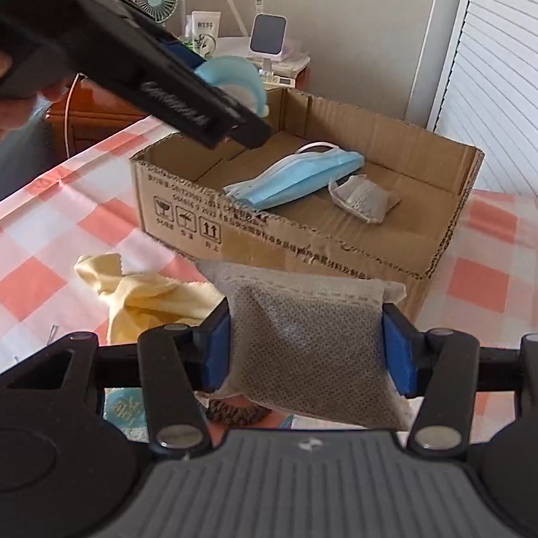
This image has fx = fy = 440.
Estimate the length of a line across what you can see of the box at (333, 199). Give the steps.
Physical span: about 29.7 cm
Endpoints: (148, 146), (452, 233)
Apparent span = sqrt((452 - 148)^2 + (233 - 146)^2) = 316 px
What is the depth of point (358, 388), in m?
0.117
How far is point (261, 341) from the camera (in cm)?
12.5
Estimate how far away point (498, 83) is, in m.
0.727
